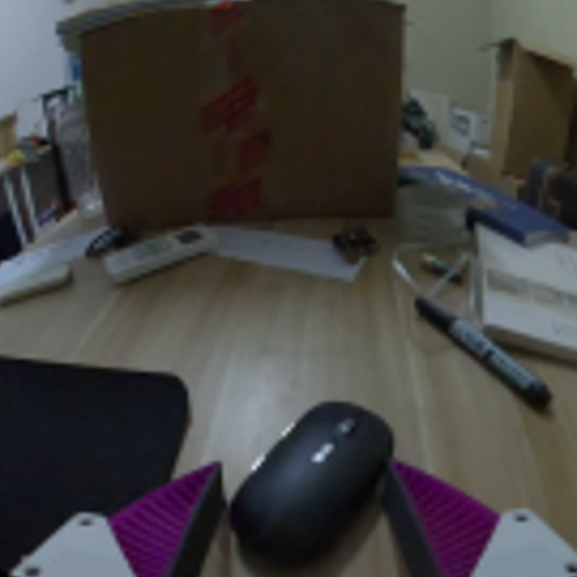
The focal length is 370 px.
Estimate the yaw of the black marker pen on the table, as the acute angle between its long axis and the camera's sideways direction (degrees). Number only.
60
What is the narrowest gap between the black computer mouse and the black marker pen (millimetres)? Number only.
114
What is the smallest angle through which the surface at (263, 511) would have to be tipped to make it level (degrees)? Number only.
23
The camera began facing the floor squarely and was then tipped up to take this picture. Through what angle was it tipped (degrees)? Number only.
57
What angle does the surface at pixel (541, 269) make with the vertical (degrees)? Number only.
89
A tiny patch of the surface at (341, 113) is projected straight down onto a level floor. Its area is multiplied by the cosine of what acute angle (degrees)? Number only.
89
